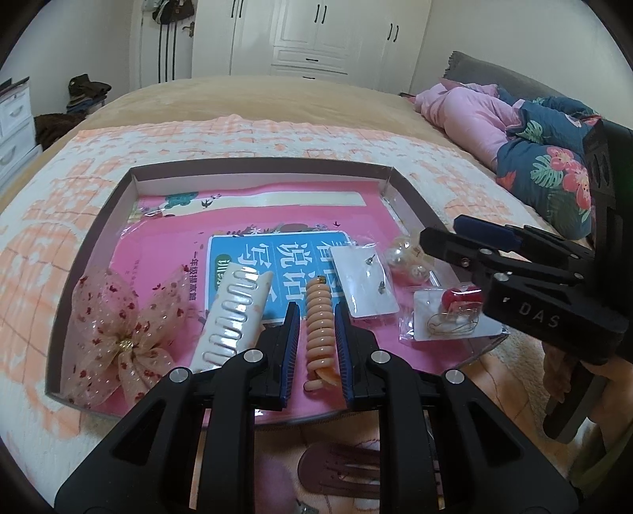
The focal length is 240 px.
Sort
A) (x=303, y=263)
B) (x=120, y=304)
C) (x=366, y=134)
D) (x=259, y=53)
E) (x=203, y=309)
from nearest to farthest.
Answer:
1. (x=120, y=304)
2. (x=203, y=309)
3. (x=303, y=263)
4. (x=366, y=134)
5. (x=259, y=53)

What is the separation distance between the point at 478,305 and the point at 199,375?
169mm

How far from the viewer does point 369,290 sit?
0.168 meters

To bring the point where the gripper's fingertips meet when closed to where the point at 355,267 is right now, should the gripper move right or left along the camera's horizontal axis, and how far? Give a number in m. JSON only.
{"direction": "right", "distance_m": 0.029}

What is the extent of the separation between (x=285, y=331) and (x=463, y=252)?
105mm

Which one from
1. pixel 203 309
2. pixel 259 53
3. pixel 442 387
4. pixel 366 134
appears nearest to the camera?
pixel 442 387

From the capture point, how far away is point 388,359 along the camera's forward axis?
0.244 ft

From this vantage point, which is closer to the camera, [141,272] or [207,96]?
[141,272]

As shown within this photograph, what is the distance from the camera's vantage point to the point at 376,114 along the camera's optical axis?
27.55 inches

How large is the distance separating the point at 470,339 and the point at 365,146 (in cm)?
36.2

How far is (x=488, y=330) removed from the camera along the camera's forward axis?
13.5 centimetres

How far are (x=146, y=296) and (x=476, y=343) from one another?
0.788 ft

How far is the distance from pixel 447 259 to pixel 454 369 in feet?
0.269

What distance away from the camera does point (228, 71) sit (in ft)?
5.801

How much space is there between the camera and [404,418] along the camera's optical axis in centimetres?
5.0

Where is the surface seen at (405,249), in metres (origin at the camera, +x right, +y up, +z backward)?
(0.072, 0.002, -0.188)

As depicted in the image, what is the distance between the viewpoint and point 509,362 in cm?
14.6

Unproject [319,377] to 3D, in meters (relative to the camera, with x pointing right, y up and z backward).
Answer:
(0.002, -0.068, -0.120)

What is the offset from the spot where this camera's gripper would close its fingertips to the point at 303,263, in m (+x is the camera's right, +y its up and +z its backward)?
(-0.010, 0.025, -0.058)

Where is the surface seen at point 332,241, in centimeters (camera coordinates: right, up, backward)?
(1.4, 0.9, -21.2)

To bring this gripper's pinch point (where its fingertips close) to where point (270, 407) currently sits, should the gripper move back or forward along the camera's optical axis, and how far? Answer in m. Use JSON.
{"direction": "back", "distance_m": 0.065}

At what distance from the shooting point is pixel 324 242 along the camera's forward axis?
0.686 feet

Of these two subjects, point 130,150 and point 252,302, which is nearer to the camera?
point 252,302

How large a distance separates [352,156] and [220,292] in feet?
0.968

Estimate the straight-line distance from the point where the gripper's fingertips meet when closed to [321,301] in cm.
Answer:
2.3

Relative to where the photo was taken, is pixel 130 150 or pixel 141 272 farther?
pixel 130 150

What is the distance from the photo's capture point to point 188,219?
0.665 feet
